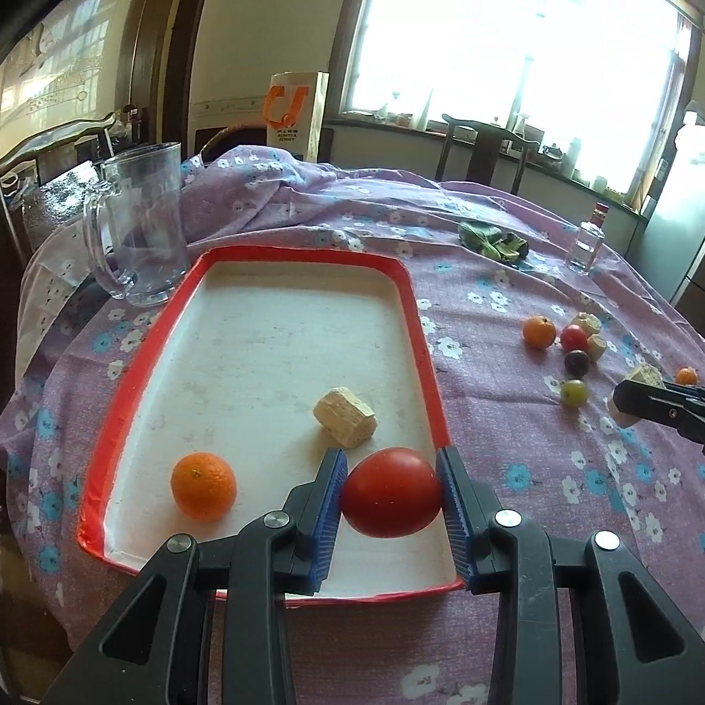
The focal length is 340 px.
Quick one: is the beige corn-cob chunk located at (344, 417) under 18 mm wide? Return a boolean. Answer: False
For the log: distance between the red tomato located at (391, 492) and the red-rimmed white tray located at (257, 347), in mm? Answer: Estimated: 194 mm.
the red tomato located at (391, 492) vs the beige corn-cob chunk located at (344, 417), which is further away Answer: The beige corn-cob chunk is farther.
